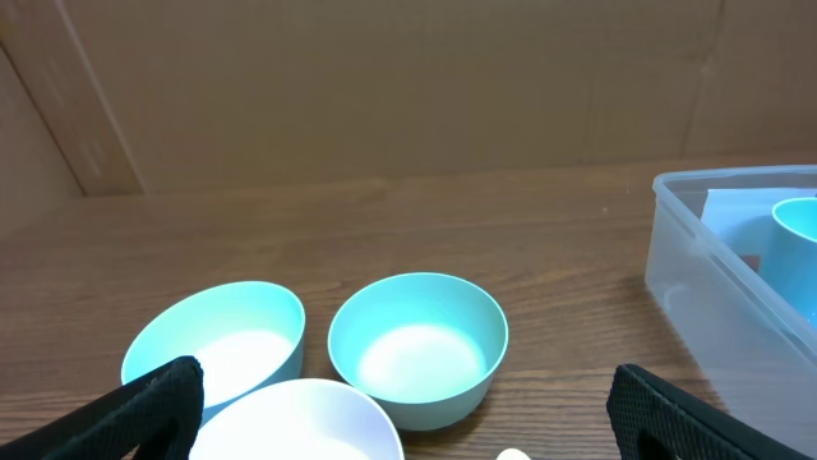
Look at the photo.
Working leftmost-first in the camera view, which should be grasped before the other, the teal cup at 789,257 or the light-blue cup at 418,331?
the light-blue cup
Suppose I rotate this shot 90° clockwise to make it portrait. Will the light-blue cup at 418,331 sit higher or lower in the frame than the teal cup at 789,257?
higher
